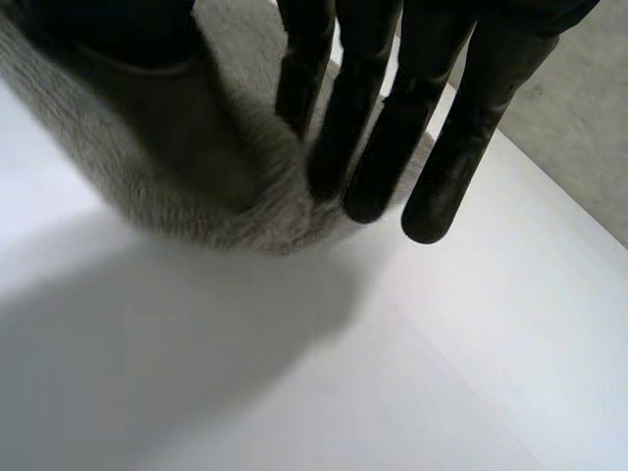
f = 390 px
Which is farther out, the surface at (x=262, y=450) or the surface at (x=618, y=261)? the surface at (x=618, y=261)
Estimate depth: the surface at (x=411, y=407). roughly 15.4 cm
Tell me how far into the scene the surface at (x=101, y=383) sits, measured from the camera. roughly 10.3 cm
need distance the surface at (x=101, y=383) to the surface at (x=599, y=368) roughly 29.8 cm
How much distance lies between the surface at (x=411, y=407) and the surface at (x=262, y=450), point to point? roughly 6.8 cm
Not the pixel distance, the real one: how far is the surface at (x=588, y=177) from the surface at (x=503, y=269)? roughly 42.6 cm
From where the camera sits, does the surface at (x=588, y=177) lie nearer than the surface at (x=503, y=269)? no
